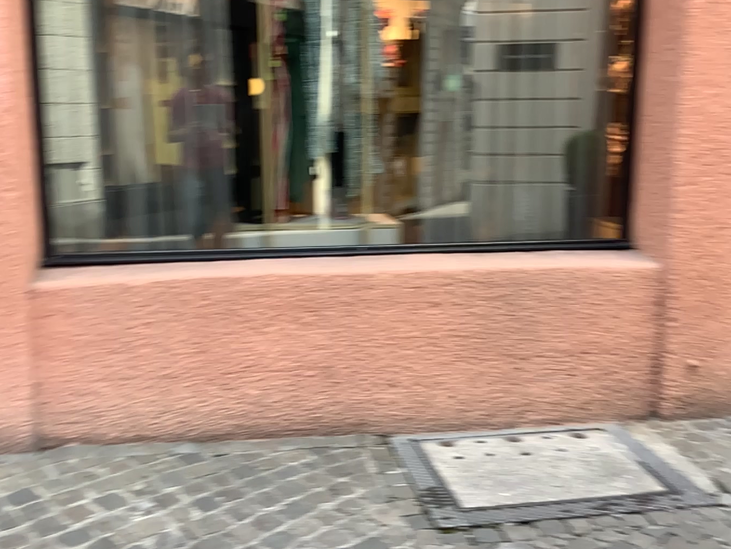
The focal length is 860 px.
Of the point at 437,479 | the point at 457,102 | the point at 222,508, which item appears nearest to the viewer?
the point at 222,508

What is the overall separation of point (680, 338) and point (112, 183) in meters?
2.34

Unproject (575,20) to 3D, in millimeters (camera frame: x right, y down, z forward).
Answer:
(899, -1086, 3634)

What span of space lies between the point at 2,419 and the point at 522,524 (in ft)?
5.82

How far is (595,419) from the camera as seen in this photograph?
345 centimetres

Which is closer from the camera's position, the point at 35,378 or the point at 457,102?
the point at 35,378

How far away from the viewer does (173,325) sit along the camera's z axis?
10.2 feet

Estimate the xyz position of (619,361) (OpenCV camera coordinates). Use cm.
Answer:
(103, 35, 344)

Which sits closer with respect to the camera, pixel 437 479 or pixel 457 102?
pixel 437 479

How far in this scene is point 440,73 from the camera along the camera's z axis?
355 cm

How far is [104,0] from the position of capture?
3267 mm

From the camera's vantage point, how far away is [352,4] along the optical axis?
3679 mm

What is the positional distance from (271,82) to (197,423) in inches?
57.1

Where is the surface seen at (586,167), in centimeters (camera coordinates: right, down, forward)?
(98, -47, 376)

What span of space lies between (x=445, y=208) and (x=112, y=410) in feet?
5.12

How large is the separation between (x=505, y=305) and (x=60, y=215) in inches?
70.0

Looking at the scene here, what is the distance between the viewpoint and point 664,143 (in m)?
3.33

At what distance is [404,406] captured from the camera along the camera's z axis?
3305 millimetres

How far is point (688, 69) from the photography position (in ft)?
10.6

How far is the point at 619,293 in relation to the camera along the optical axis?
339cm

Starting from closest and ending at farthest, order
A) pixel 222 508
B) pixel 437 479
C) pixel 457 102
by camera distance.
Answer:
pixel 222 508
pixel 437 479
pixel 457 102

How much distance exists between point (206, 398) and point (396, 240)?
1113 millimetres
